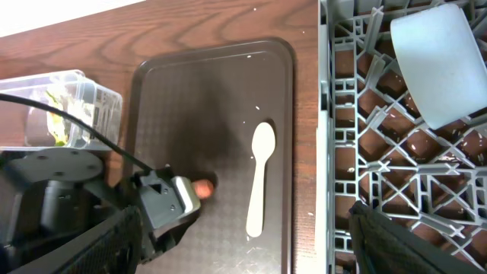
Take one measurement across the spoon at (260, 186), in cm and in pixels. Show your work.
True size ≈ 16.1 cm
Endpoints: (257, 236), (265, 122)
Size in pixels = √((265 − 257)² + (236 − 122)²) = 114 px
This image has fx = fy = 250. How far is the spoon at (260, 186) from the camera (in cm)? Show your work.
Distance from the camera = focal length × true size ÷ size in pixels = 250 × 16.1 ÷ 114 = 35.3 cm
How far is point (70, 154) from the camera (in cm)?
23.4
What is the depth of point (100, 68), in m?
0.517
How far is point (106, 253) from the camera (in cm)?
7.2
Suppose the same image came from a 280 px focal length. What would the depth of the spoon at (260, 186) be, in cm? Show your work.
Distance from the camera = focal length × true size ÷ size in pixels = 280 × 16.1 ÷ 114 = 39.5 cm
